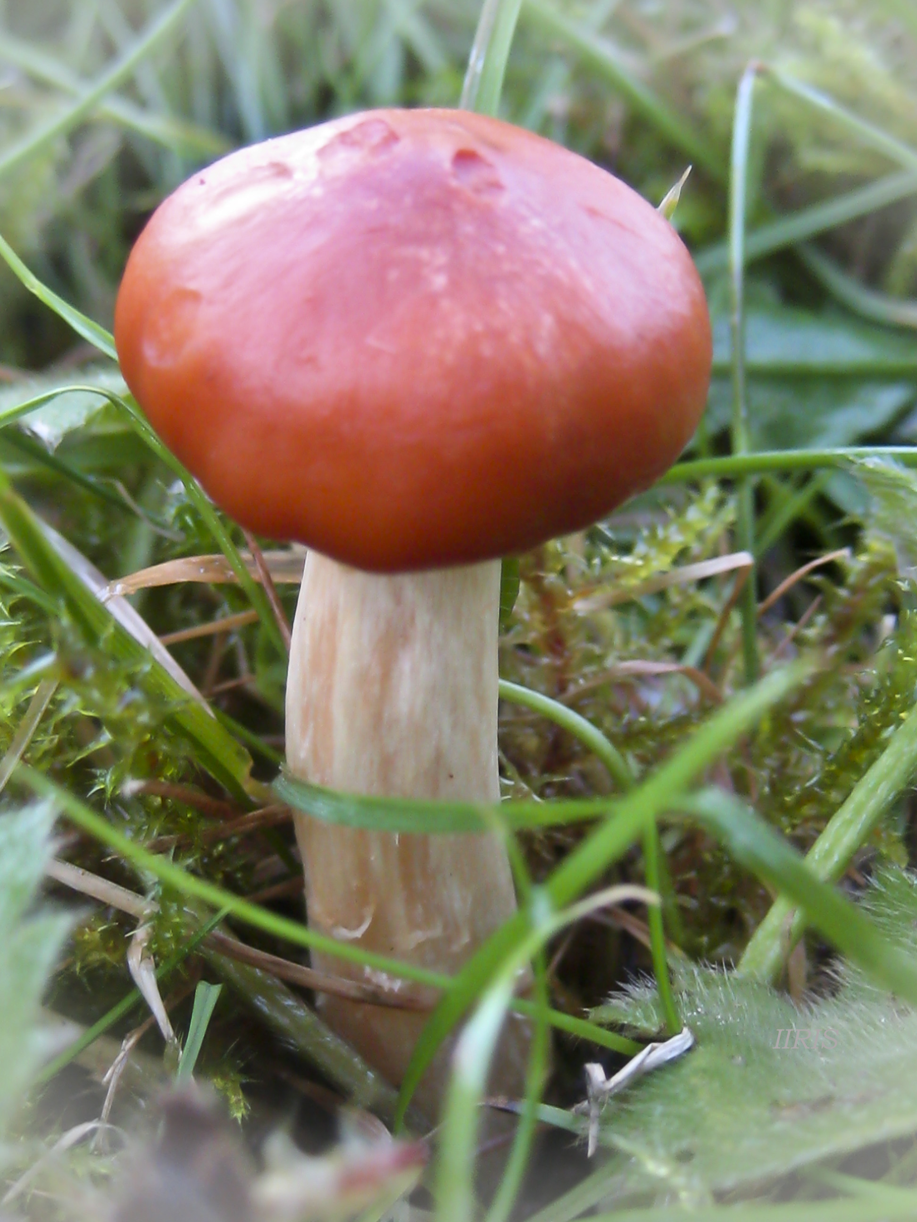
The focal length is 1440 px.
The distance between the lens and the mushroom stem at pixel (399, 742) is 10.8 centimetres.
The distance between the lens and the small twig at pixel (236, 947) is 10.9 centimetres.
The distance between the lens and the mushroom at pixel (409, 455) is 8.7 centimetres.
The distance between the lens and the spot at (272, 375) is 8.7 centimetres.
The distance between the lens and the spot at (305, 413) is 8.7 centimetres.
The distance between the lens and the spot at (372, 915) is 11.3 centimetres.
